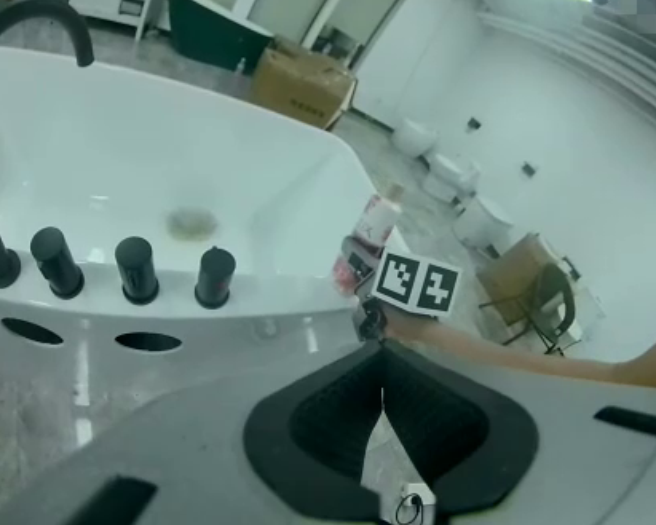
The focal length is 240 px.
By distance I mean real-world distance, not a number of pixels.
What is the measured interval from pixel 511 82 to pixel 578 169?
164.8 centimetres

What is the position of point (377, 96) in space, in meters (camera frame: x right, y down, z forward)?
(0.722, -2.674, 3.248)

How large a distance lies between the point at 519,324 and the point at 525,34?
12.255 ft

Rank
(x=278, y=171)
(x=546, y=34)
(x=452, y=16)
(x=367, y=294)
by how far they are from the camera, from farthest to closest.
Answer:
(x=452, y=16), (x=546, y=34), (x=278, y=171), (x=367, y=294)

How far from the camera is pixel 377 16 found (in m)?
2.323

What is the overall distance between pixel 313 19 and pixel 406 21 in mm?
1366

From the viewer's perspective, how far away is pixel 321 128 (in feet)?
7.097

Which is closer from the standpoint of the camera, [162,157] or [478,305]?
[162,157]

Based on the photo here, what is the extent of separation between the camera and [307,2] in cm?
208.3

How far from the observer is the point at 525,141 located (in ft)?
7.079

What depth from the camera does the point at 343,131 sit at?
8.722 ft

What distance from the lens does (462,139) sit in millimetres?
2956

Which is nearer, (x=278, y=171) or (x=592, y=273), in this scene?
(x=278, y=171)

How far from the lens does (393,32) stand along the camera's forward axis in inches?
96.25

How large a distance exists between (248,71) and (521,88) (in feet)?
11.801

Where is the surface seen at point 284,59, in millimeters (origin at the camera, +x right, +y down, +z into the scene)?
(-482, -1839, 1777)

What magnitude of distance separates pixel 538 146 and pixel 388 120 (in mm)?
2462

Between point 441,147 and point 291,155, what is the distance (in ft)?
11.147

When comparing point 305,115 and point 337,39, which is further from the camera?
point 337,39

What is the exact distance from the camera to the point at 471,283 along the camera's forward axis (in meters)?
1.952

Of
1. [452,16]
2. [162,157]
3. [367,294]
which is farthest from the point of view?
[452,16]

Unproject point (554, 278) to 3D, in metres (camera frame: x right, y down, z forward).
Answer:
(1.680, 0.191, 1.348)

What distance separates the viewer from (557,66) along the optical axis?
5.097ft
